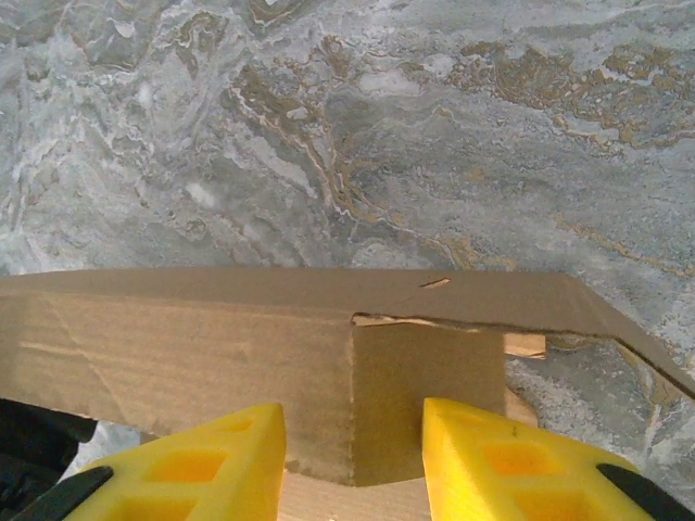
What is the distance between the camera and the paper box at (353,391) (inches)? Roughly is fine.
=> 4 inches
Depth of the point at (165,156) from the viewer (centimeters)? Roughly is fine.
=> 33 centimeters
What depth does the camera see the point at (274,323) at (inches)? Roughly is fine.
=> 4 inches
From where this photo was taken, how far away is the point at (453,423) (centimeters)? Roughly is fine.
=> 8 centimeters
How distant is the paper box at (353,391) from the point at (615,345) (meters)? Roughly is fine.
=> 0.15 meters
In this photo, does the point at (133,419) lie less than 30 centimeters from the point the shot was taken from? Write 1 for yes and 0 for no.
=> 1
